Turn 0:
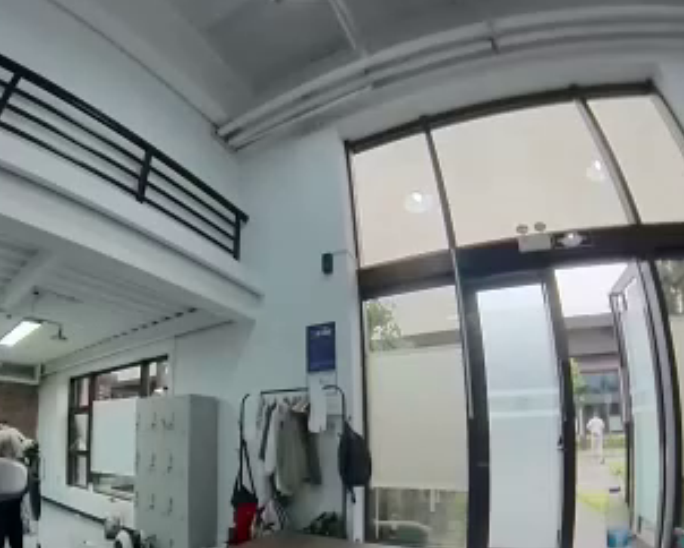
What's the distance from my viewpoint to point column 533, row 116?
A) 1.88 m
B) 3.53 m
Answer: B
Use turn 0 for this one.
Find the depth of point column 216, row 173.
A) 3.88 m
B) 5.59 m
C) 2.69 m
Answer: A
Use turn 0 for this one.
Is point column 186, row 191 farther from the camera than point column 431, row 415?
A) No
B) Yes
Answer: B
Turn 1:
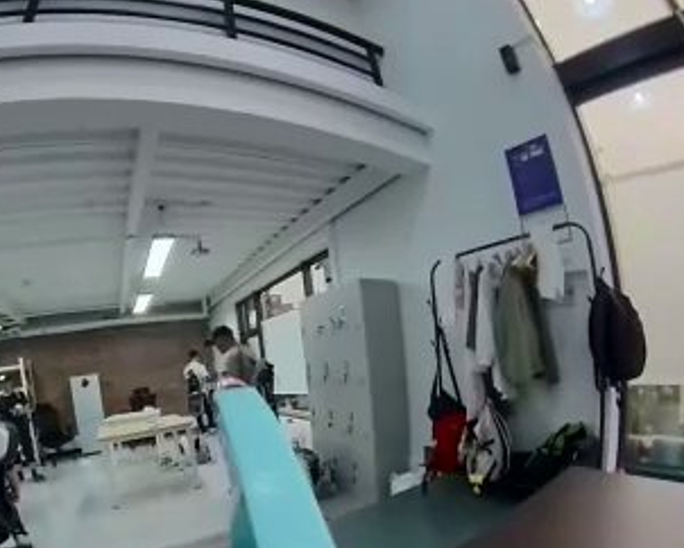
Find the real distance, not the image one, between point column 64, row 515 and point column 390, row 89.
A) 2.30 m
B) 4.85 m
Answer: B
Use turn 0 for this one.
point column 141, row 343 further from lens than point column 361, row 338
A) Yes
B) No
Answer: A
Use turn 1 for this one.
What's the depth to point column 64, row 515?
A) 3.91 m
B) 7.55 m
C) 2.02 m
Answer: C
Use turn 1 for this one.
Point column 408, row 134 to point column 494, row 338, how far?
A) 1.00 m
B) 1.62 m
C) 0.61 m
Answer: B
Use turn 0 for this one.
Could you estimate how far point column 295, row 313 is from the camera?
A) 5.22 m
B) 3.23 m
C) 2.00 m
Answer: B
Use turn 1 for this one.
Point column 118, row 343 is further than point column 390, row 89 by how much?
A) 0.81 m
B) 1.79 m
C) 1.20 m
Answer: B
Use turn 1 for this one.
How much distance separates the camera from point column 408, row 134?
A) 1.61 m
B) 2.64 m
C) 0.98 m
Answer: B
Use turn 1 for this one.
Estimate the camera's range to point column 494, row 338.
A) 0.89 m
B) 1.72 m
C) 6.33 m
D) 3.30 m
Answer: B
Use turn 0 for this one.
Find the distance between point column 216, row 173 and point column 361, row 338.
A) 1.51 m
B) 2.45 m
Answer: B
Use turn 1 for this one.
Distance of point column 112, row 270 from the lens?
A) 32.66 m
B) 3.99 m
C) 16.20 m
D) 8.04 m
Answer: B
